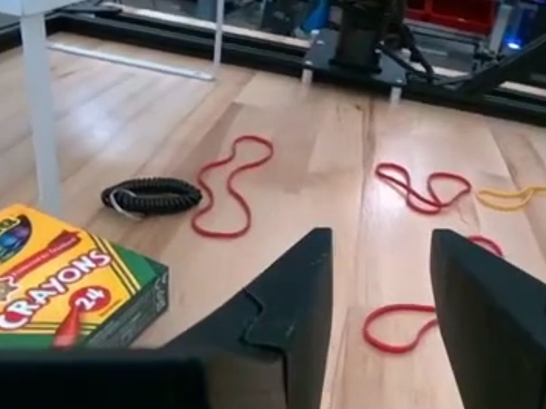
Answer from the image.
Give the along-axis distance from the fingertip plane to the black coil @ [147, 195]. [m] 0.197
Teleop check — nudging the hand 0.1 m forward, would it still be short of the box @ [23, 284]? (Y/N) N
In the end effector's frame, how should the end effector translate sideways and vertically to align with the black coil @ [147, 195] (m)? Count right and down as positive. -0.133, 0.070
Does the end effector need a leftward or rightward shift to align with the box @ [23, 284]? left
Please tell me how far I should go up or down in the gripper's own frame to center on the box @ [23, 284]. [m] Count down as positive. 0.064
